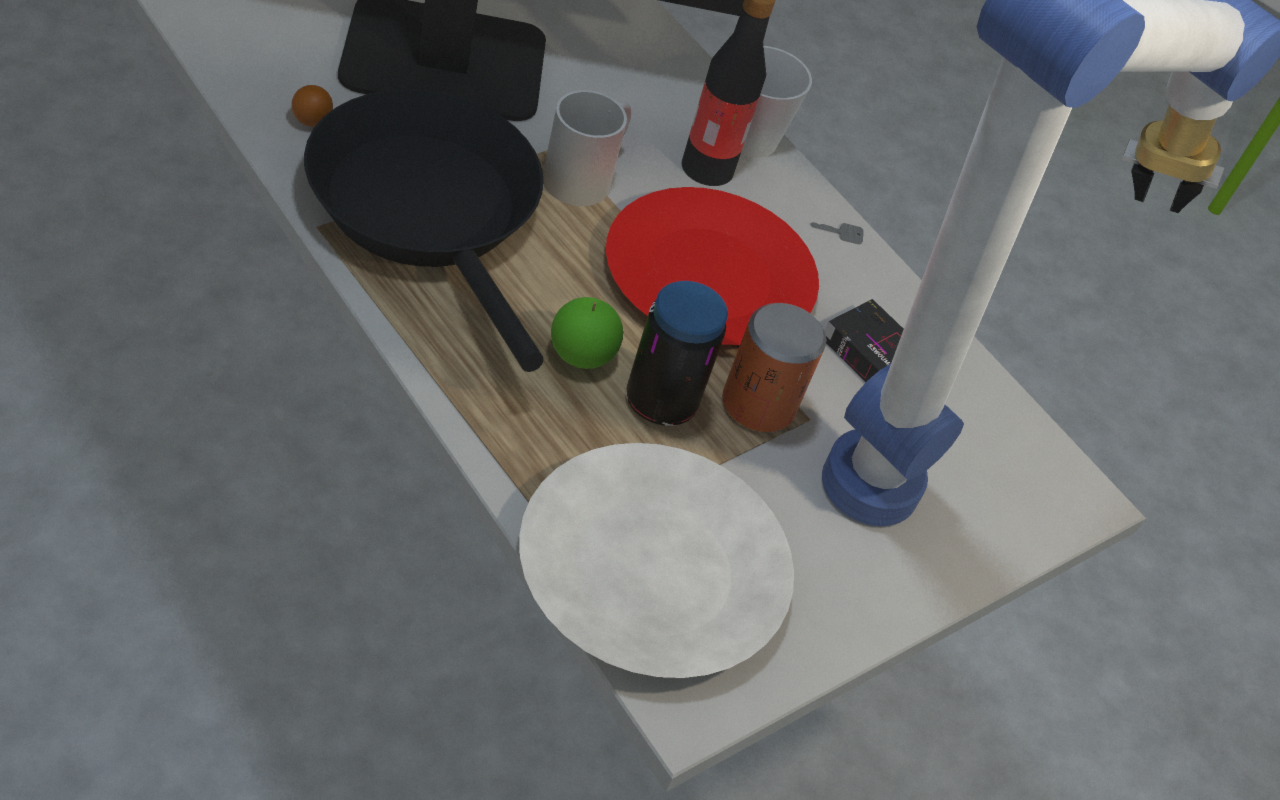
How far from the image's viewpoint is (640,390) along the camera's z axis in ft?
4.75

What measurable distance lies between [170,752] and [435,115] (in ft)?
2.95

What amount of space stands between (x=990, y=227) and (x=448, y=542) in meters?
1.29

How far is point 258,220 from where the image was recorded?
8.525 feet

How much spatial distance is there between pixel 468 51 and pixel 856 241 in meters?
0.47

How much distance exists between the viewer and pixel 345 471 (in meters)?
2.31

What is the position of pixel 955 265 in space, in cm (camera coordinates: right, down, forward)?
(24.0, -10.2, 118.7)

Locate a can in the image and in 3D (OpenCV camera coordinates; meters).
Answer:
(773, 367), at (0.121, -0.030, 1.418)

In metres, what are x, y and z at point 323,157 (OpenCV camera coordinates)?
(-0.321, -0.246, 1.579)

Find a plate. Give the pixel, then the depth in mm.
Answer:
(656, 560), 1366 mm

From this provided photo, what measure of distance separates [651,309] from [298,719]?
92.9 centimetres

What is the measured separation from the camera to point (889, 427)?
4.497ft

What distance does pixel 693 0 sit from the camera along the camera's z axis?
5.508 feet

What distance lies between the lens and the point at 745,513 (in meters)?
1.40

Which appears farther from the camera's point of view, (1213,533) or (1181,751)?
(1213,533)

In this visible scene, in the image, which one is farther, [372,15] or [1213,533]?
[1213,533]

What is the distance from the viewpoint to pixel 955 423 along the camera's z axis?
1.37 metres

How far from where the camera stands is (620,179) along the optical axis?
1.69 metres
